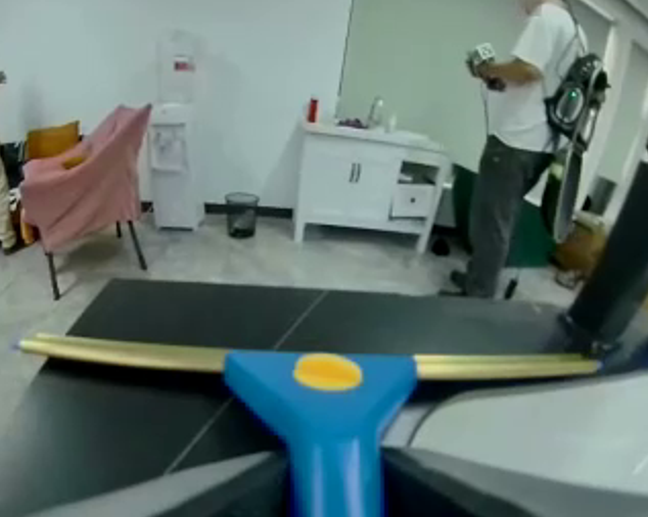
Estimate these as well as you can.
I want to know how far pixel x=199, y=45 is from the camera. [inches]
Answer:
72.4 inches
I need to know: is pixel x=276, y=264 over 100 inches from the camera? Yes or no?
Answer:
no
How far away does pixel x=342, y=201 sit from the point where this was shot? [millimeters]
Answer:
2018 millimeters
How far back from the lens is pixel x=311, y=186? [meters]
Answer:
1.954 meters
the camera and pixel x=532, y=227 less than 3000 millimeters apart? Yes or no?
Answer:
yes
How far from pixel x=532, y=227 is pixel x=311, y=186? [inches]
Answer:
65.9 inches
